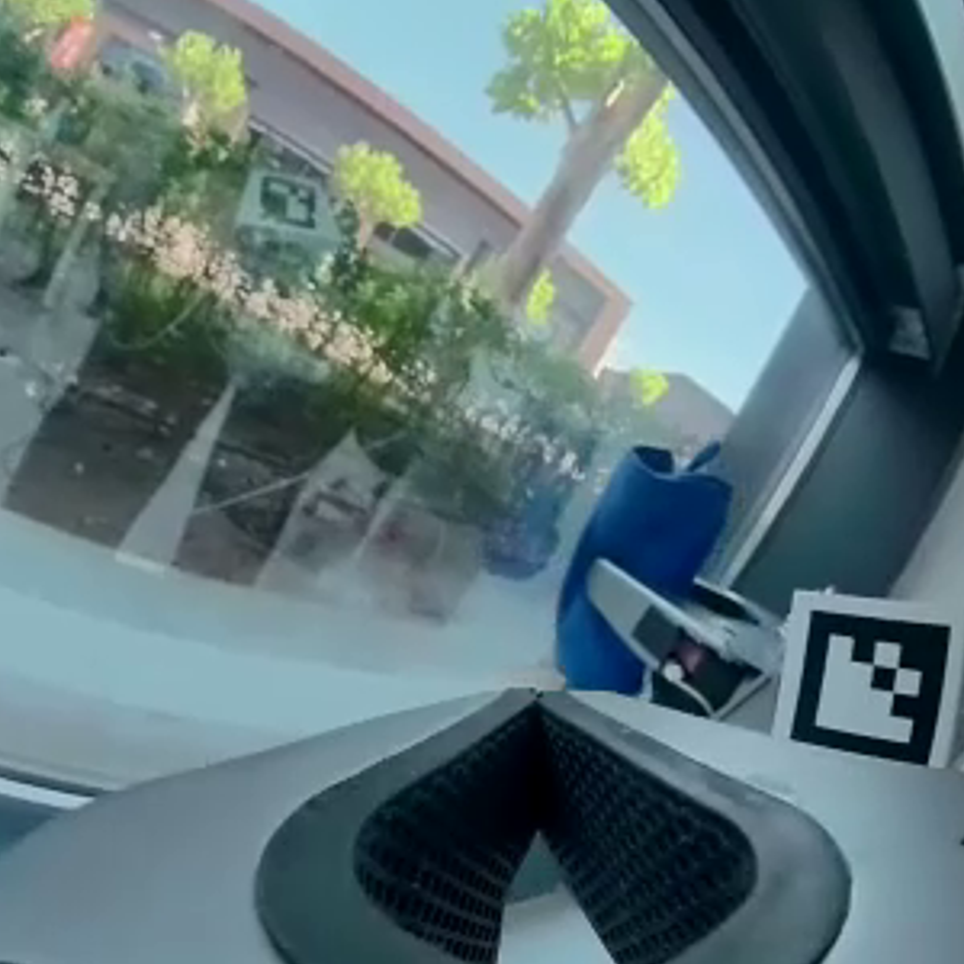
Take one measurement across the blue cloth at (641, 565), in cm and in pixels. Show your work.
Real size ≈ 7.0 cm
Endpoints: (581, 535), (690, 589)
Apparent size = sqrt((690 - 581)^2 + (589 - 535)^2) = 122 px
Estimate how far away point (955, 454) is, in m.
0.339
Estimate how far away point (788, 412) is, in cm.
43.8
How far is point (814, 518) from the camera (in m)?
0.408
